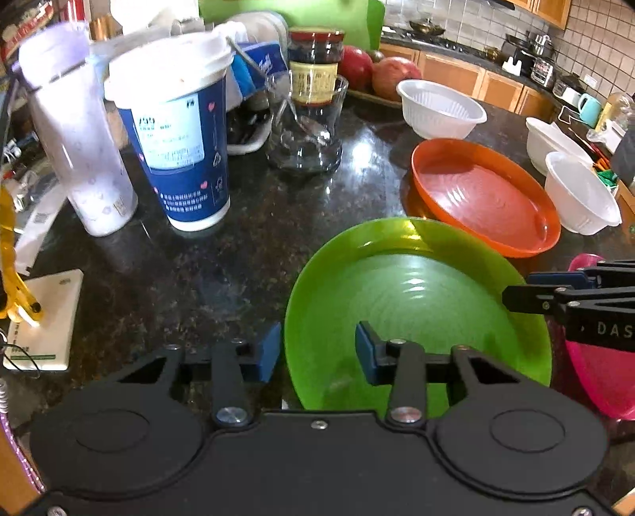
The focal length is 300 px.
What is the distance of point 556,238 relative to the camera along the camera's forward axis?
23.8cm

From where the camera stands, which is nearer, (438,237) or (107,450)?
(107,450)

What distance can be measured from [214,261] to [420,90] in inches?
14.94

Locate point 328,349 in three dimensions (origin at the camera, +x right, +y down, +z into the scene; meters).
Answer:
(0.004, 0.055, 0.178)

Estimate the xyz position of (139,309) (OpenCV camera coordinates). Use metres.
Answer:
(-0.136, 0.036, 0.188)

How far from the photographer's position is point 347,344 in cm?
18.1

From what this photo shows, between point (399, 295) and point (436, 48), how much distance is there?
2570 millimetres

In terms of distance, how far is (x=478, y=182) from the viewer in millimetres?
312

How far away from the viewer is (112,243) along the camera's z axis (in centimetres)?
22.4

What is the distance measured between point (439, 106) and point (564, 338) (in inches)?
14.42

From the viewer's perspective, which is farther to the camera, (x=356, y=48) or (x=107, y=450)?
(x=356, y=48)

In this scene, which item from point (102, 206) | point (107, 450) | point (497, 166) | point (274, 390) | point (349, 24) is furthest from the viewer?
point (349, 24)

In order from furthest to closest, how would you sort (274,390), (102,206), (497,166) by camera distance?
(497,166)
(102,206)
(274,390)

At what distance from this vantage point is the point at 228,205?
256 mm

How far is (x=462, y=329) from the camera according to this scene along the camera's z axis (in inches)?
7.61

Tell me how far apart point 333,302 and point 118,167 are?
222 millimetres

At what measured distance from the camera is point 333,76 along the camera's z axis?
11.97 inches

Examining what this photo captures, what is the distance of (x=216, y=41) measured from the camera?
0.143 m

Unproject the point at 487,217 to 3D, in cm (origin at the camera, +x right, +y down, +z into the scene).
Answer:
(17.3, -4.5, 27.5)

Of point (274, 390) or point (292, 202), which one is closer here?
point (274, 390)

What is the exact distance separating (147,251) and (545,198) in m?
0.434

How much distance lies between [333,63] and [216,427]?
35.9cm

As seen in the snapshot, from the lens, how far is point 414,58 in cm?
196.5
